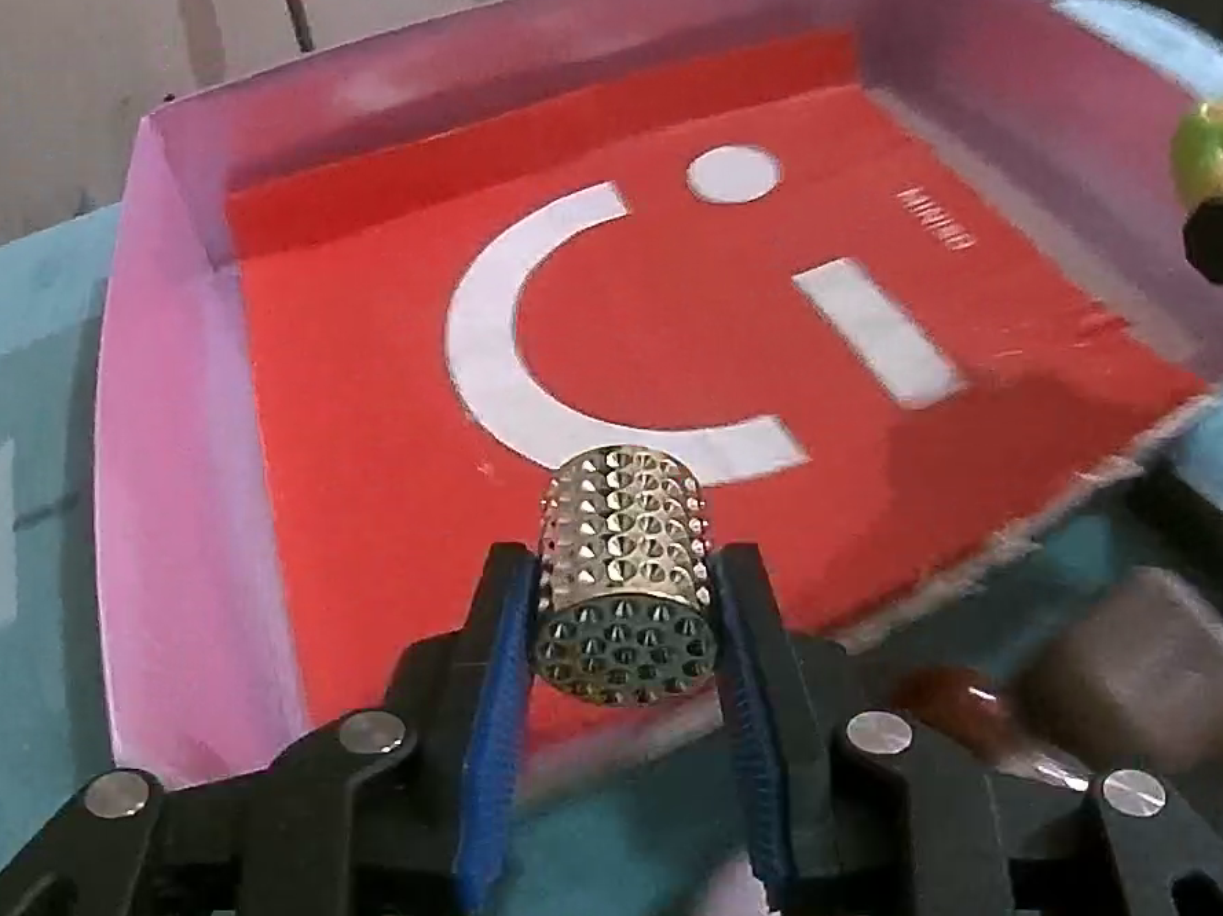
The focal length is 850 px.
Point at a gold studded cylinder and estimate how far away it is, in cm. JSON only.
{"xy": [626, 578], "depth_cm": 10.5}
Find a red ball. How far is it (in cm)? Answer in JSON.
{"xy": [958, 702], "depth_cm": 14.7}
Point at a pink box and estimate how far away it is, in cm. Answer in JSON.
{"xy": [174, 356], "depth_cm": 20.5}
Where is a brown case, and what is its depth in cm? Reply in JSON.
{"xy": [1148, 674], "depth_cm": 14.7}
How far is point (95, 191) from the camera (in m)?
1.152
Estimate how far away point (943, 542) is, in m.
0.192
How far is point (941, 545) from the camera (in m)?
0.192
